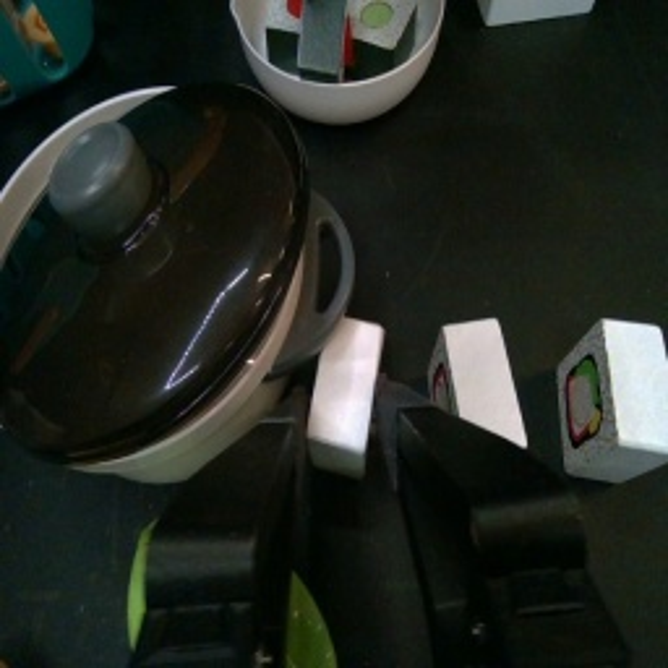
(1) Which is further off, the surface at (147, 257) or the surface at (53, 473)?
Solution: the surface at (53, 473)
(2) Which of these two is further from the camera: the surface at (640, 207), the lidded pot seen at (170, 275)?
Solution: the surface at (640, 207)
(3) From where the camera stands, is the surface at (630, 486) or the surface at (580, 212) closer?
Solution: the surface at (630, 486)
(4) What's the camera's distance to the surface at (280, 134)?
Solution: 13.2 cm
